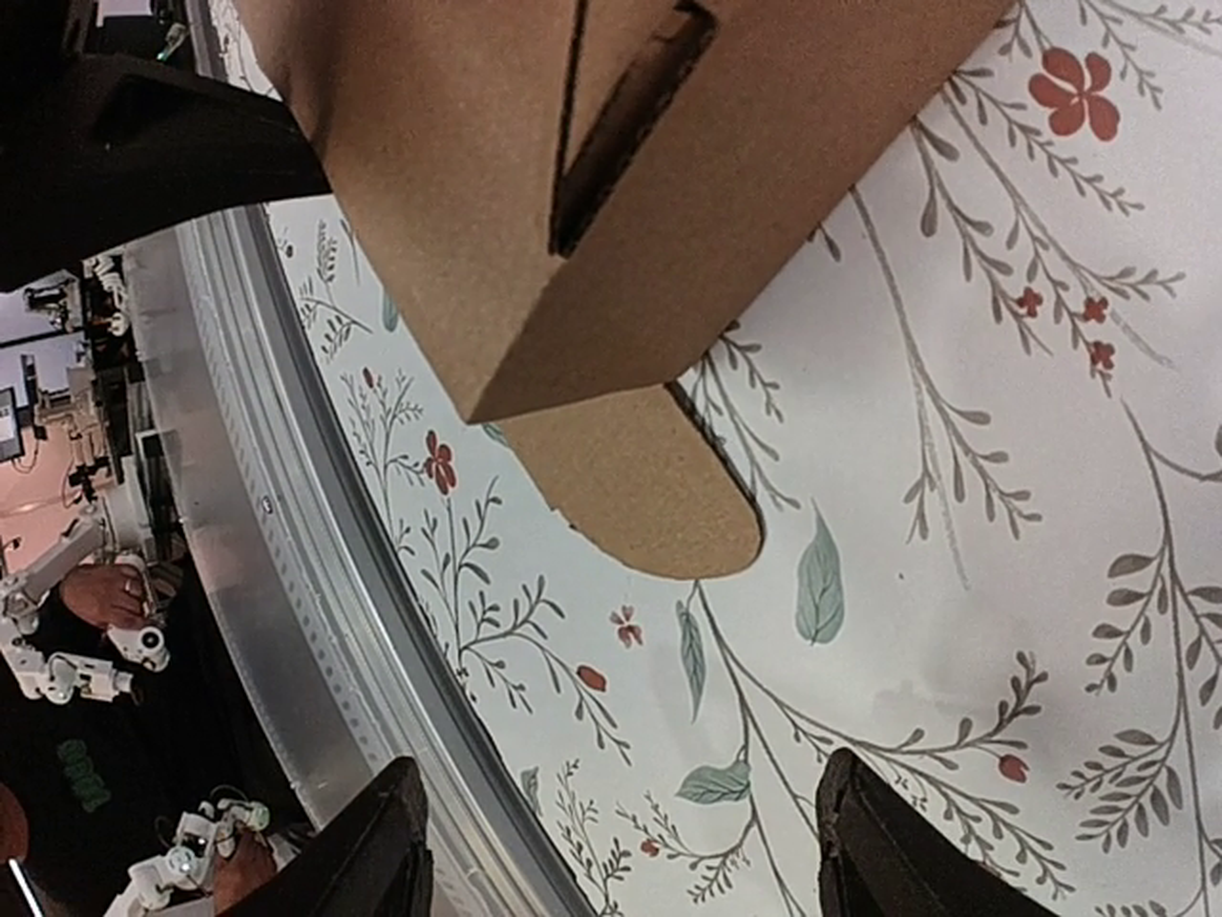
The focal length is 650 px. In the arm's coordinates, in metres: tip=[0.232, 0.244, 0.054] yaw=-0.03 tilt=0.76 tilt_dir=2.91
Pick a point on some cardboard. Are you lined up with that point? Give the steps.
Cardboard: pixel (575, 182)
Spot straight below the gripper: (777, 660)
Offset right in the picture ~ 0.000 m
Offset up in the picture ~ 0.086 m
Picture right, in the arm's axes = (cos(yaw), sin(yaw)) = (cos(-0.03), sin(-0.03)) = (1.000, -0.030)
Picture up, in the arm's axes = (-sin(yaw), cos(yaw)) = (0.030, 1.000)
Move = offset right * picture right + offset up * picture up = 0.000 * (1.000, -0.030) + 0.086 * (0.030, 1.000) = (0.003, 0.086) m
Target = tip + move = (0.232, 0.244) + (0.003, 0.086) = (0.235, 0.330) m
Distance to move = sqrt(0.003**2 + 0.086**2) = 0.086 m
Lined up (within 0.02 m)? 0.086 >= 0.02, so no
